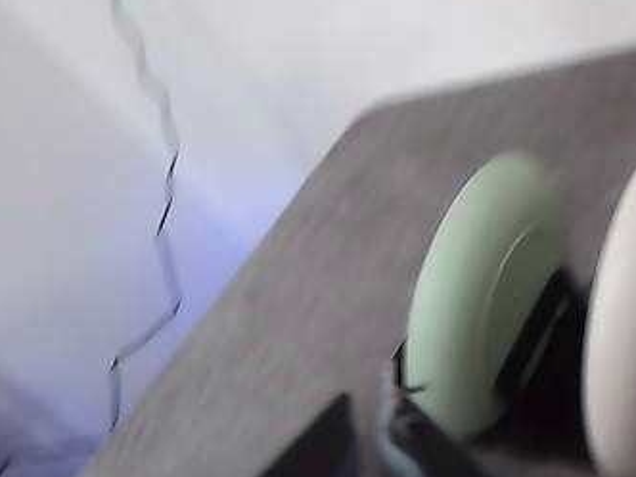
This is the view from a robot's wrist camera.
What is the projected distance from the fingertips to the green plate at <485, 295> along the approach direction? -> 0.345 meters
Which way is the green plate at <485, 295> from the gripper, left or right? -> Right
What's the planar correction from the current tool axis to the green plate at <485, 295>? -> 0.065 meters right; 0.136 meters down
